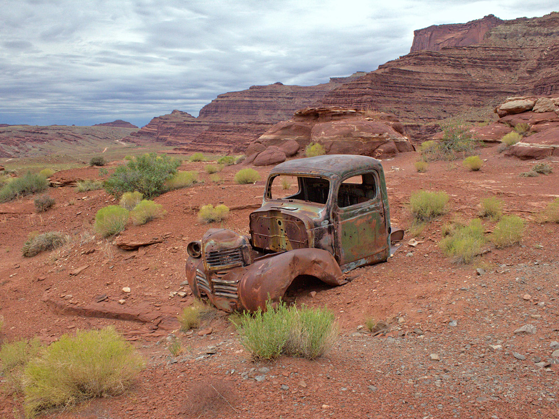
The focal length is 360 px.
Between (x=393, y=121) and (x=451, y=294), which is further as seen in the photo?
(x=393, y=121)

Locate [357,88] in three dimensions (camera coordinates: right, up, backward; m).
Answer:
(14.04, 21.78, -64.81)

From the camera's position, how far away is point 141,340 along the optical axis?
4672 mm

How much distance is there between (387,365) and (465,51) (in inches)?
3162

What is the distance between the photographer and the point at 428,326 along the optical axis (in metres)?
3.75

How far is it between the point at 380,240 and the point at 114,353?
13.2ft

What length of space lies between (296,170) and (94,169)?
17.9 m

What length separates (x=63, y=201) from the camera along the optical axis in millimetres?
14086

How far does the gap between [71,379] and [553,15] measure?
94416 mm

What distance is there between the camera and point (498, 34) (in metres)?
73.5

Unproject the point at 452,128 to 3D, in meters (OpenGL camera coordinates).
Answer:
(8.56, 4.04, -17.83)

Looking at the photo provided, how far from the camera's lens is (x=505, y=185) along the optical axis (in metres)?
10.7

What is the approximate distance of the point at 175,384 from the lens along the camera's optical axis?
292 cm

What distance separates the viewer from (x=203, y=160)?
2838 centimetres

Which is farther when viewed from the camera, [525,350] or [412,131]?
[412,131]

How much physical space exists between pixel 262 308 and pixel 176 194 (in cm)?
867

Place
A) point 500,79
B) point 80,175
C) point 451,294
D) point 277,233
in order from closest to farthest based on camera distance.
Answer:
point 451,294
point 277,233
point 80,175
point 500,79

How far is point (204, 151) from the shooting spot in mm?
75938

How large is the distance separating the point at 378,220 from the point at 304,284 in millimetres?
1513

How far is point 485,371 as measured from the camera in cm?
277

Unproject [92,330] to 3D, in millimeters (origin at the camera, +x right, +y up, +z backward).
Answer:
(-1738, -1130, -3350)

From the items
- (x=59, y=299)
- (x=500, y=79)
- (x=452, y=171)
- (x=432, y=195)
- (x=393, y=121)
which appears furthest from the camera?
(x=500, y=79)

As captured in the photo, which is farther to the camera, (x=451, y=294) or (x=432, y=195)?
(x=432, y=195)
